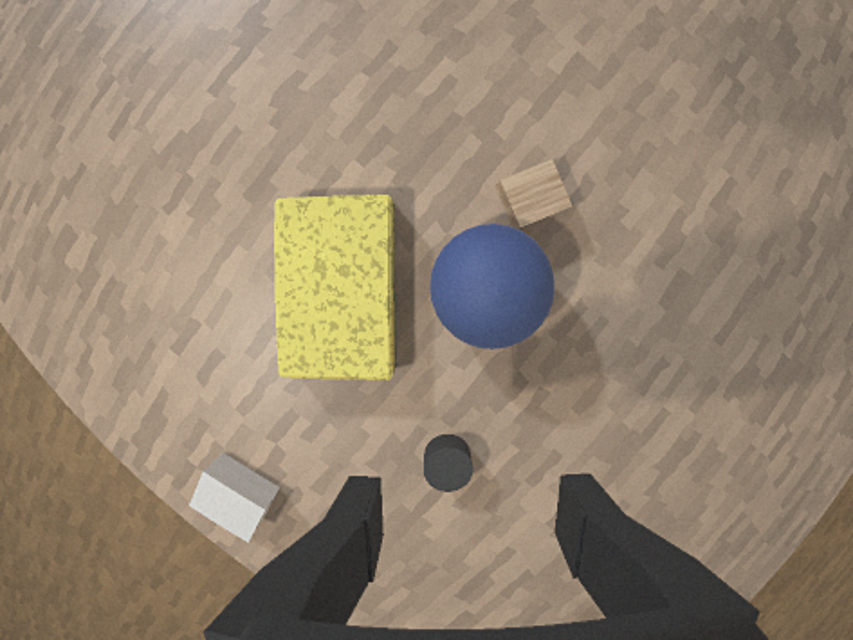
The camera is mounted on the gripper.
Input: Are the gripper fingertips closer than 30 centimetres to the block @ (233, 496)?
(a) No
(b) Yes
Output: b
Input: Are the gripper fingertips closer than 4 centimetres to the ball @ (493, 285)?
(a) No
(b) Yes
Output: a
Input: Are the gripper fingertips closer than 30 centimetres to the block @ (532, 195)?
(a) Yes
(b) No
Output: a
